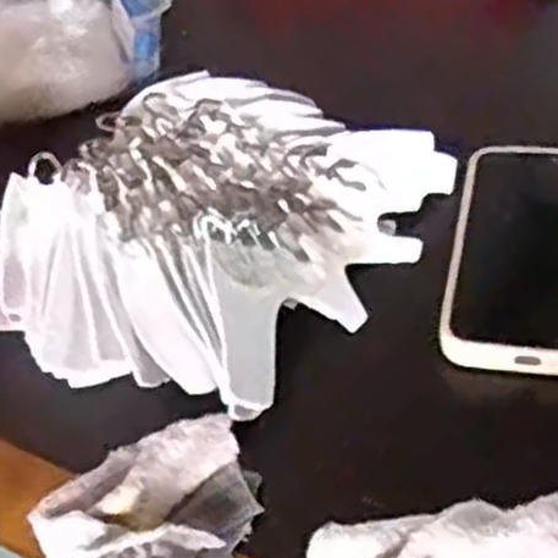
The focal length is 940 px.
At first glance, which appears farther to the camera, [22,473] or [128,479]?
[22,473]

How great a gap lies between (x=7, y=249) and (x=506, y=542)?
0.934ft

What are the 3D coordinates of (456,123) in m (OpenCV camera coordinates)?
(0.178, -0.156, 0.931)

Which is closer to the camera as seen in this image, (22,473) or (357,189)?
(22,473)

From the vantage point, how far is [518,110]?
2.902ft

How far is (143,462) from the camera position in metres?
0.388

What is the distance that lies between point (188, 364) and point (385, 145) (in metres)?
0.174

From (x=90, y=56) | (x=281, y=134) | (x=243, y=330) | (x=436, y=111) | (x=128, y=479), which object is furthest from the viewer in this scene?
(x=436, y=111)

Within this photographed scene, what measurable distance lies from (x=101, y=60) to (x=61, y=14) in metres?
0.041

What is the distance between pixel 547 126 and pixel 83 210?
561mm

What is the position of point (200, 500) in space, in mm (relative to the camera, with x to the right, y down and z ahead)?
(-31, 89, 384)

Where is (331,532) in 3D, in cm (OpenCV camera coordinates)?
(2.0, 9.7, 36.2)

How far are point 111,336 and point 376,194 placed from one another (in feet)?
0.542

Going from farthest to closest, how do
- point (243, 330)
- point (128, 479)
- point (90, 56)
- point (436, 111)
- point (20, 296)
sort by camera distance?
point (436, 111)
point (90, 56)
point (20, 296)
point (243, 330)
point (128, 479)

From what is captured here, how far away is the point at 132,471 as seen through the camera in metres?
0.385

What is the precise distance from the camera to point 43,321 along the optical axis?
0.446 m

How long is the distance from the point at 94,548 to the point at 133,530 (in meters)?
0.016

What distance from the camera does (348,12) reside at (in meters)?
0.899

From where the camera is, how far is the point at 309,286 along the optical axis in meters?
0.464

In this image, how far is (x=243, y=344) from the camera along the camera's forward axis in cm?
41.7

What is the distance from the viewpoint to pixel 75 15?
654mm

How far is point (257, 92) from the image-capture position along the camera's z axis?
0.551 m

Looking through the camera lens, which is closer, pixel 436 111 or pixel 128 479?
pixel 128 479
